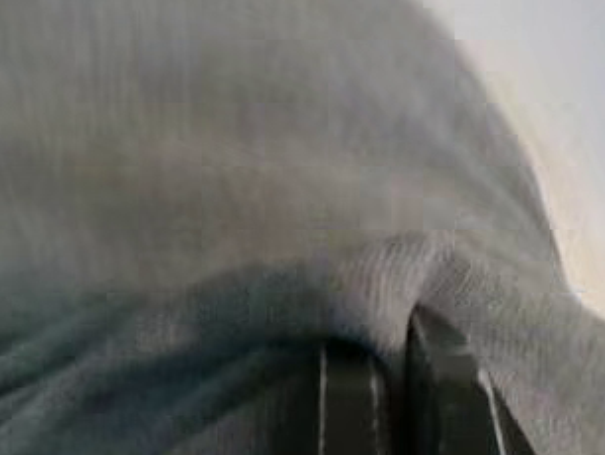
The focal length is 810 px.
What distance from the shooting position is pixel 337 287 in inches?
3.79

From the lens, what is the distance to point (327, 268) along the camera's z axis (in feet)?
0.319

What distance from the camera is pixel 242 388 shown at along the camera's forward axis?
0.100 m

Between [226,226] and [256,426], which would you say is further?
[226,226]

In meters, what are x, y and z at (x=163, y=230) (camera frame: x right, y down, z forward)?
(-0.024, 0.001, 0.141)

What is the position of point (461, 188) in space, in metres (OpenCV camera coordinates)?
(0.035, -0.008, 0.176)

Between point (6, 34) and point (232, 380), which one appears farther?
point (6, 34)

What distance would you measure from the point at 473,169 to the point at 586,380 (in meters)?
0.087

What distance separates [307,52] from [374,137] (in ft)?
0.082

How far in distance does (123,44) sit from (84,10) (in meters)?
0.012

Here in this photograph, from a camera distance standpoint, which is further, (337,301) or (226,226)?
(226,226)

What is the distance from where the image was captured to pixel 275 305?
0.099 meters

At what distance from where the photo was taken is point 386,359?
95 mm

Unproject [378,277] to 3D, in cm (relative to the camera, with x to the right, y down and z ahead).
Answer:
(0.9, 0.6, 10.0)

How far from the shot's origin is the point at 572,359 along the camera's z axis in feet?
0.389

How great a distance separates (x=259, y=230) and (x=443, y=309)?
0.131ft

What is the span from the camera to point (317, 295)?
97 millimetres

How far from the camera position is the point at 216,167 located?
15.2 cm

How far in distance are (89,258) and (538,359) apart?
76 mm

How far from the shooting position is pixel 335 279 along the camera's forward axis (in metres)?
0.097

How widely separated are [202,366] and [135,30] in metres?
0.092
